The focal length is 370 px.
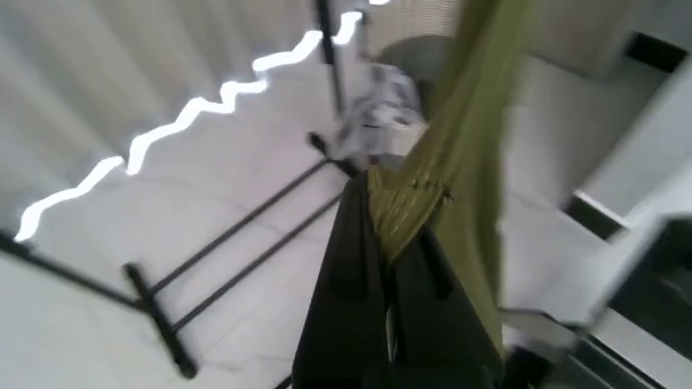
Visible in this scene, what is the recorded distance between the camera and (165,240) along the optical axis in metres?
1.154

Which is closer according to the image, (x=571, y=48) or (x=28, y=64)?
(x=28, y=64)

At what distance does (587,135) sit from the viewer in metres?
1.244

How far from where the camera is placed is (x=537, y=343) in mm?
678

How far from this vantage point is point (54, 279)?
111.0 centimetres

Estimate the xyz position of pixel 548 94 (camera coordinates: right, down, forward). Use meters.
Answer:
(0.749, -0.370, 1.356)

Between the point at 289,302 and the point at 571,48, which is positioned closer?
the point at 289,302

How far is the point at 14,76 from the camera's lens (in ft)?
3.222

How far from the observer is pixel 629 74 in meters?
1.373

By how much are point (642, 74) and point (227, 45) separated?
5.045 feet

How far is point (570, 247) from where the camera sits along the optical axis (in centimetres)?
104.1

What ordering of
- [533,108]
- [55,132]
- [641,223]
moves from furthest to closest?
[533,108]
[55,132]
[641,223]

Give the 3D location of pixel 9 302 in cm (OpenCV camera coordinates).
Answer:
(-100.9, 32.5, 108.9)

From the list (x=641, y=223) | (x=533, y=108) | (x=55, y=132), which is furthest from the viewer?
(x=533, y=108)

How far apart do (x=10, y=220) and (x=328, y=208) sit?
1.035 meters

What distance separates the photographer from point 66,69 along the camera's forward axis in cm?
105.4

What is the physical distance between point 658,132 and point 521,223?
40.3 cm

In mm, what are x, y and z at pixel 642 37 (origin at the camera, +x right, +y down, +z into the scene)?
(1095, -582, 1355)

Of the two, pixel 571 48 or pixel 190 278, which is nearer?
pixel 190 278

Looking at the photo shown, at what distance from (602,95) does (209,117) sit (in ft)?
4.790

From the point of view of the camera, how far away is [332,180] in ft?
3.982

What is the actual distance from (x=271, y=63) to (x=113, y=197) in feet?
2.580

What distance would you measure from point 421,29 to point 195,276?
996 millimetres
